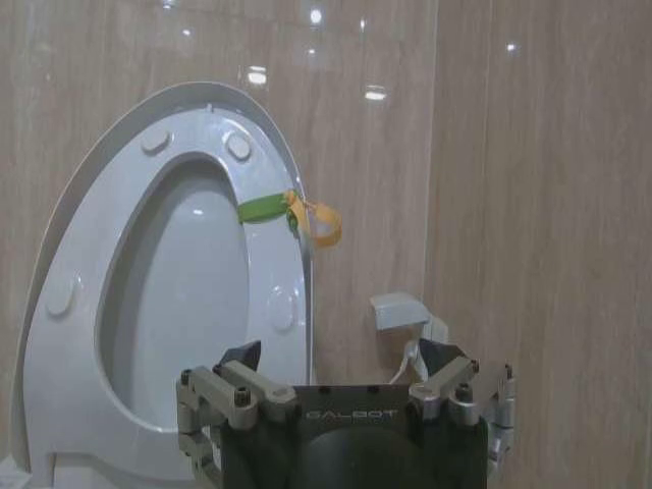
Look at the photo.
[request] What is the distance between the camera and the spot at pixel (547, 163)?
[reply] ~440 millimeters
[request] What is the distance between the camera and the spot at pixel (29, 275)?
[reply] ~733 millimeters
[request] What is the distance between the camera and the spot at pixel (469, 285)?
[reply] ~622 millimeters
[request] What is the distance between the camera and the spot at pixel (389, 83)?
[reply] ~840 millimeters
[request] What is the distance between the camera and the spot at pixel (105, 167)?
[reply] ~509 millimeters
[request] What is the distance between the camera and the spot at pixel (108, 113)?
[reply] ~778 millimeters
